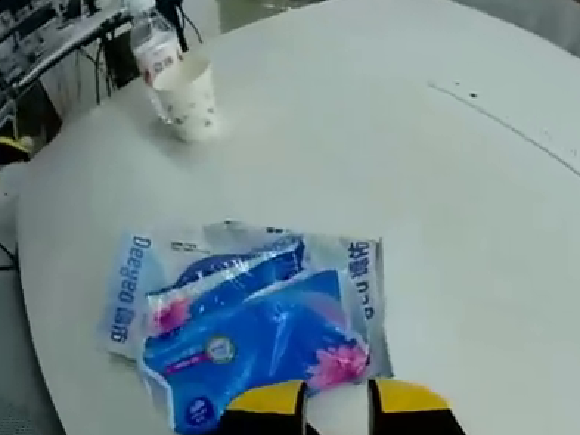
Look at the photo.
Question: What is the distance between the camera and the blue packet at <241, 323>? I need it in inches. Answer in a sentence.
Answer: Relative to the camera, the blue packet at <241, 323> sits at a depth of 7.0 inches.

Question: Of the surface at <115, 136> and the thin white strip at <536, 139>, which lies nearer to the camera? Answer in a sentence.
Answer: The nearer to the camera, of the surface at <115, 136> and the thin white strip at <536, 139>, is the thin white strip at <536, 139>.

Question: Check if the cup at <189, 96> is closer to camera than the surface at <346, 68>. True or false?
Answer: true

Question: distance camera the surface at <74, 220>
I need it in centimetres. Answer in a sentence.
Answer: The surface at <74, 220> appears at a camera distance of 30.7 centimetres.

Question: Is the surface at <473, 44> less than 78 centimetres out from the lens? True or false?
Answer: true

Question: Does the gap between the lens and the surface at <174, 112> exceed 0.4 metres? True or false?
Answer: false

